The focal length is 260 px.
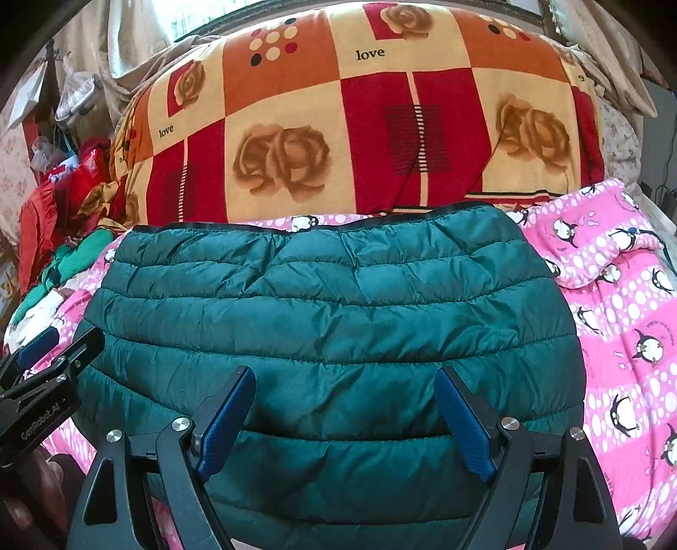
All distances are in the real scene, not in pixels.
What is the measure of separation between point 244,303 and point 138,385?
10.1cm

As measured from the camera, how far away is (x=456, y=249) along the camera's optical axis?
0.194m

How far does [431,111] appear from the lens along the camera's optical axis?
0.362 metres

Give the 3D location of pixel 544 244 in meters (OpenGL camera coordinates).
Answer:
(0.332, 0.090, -0.324)

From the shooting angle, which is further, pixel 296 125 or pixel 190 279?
pixel 296 125

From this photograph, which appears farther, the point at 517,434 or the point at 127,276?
the point at 127,276

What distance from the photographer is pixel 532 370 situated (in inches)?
4.54

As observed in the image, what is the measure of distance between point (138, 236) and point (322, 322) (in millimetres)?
266

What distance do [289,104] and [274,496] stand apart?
1.852 ft

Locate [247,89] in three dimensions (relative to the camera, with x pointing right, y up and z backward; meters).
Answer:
(-0.198, 0.444, -0.393)

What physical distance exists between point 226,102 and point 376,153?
0.362 meters

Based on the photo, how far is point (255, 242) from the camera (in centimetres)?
21.9

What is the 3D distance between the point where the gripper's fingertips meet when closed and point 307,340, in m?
0.028

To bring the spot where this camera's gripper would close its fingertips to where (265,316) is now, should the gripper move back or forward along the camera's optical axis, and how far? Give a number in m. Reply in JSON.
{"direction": "forward", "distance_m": 0.022}

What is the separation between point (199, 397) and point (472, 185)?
18.97 inches

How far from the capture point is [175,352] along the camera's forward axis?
14.5cm

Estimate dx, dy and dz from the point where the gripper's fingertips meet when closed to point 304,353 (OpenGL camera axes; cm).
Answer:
(-2.1, 0.7, -1.0)

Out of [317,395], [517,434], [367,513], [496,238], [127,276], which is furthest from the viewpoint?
[127,276]

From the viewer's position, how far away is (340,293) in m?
0.172

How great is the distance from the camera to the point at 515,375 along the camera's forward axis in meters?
0.118

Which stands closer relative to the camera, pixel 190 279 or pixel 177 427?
pixel 177 427

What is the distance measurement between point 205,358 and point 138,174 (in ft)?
2.362

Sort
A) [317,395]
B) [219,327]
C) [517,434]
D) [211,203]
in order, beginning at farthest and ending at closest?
[211,203], [219,327], [317,395], [517,434]

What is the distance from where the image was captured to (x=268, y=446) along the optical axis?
0.366 feet

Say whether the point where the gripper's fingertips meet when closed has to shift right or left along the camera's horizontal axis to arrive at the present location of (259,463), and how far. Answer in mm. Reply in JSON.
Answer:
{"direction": "left", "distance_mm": 41}

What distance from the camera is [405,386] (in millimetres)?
124

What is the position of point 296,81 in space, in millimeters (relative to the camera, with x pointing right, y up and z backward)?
(-88, 428, -375)
